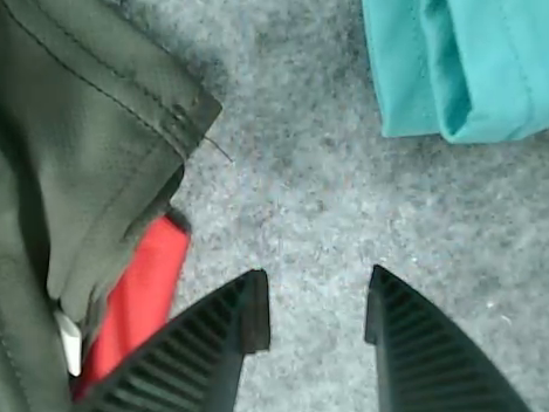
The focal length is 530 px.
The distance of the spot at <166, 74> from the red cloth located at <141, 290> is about 57 mm.
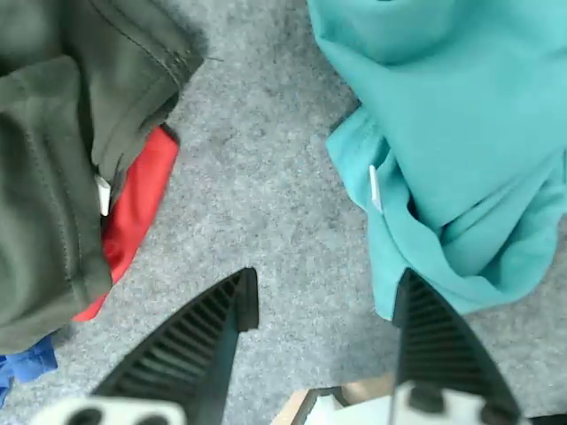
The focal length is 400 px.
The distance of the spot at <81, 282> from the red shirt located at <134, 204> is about 36 mm.
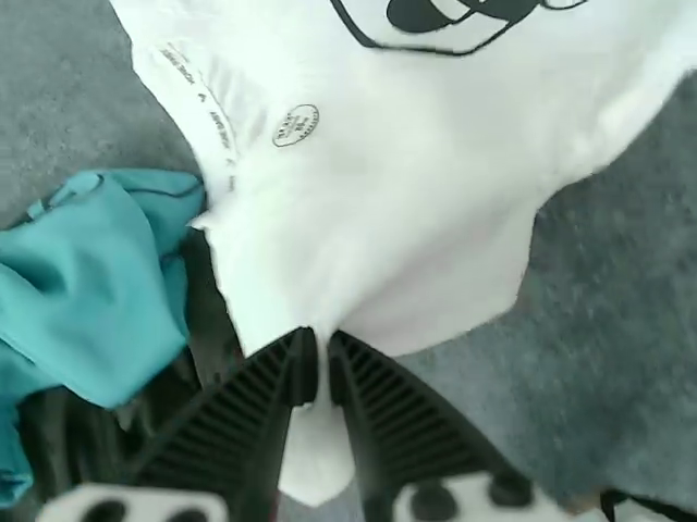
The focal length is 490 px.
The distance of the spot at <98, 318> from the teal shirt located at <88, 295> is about 10 mm.
